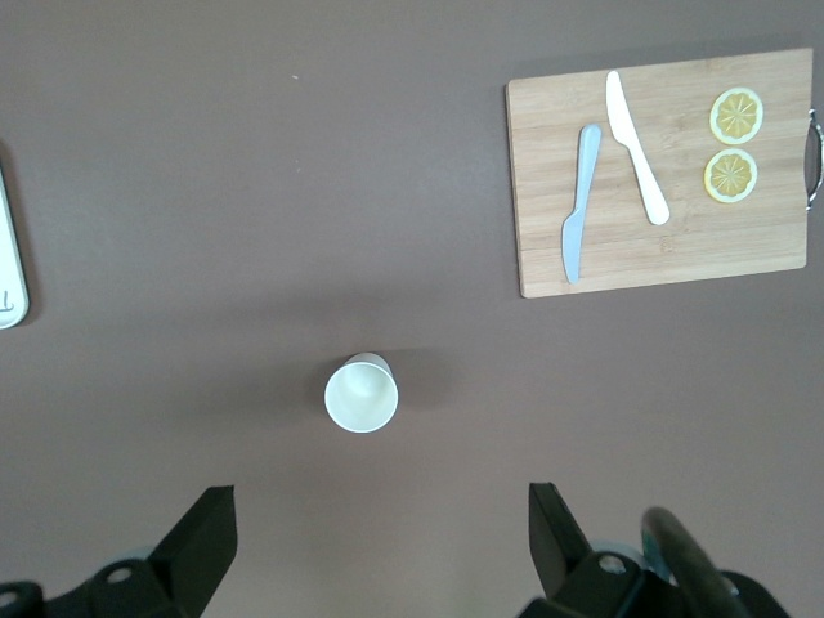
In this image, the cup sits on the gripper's left.
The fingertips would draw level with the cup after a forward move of 414 mm.
